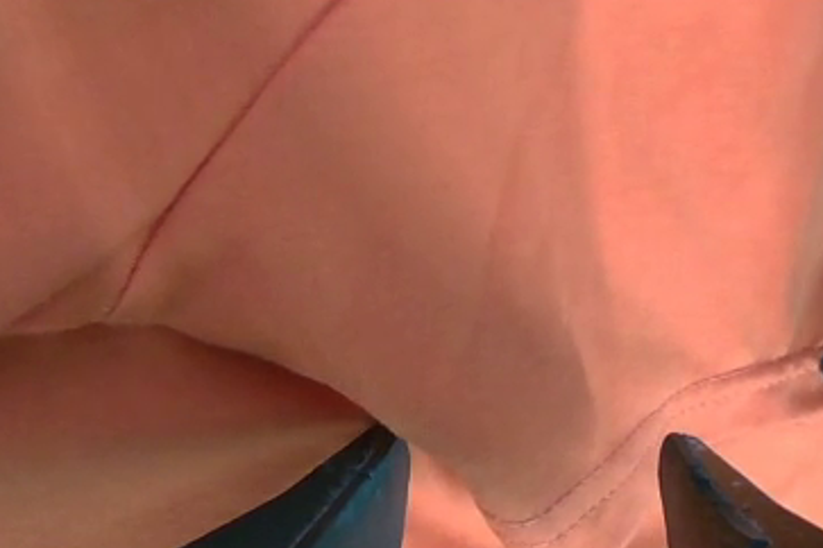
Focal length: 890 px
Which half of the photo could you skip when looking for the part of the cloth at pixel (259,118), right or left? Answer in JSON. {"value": "right"}
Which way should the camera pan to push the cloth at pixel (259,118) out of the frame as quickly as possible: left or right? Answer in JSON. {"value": "right"}
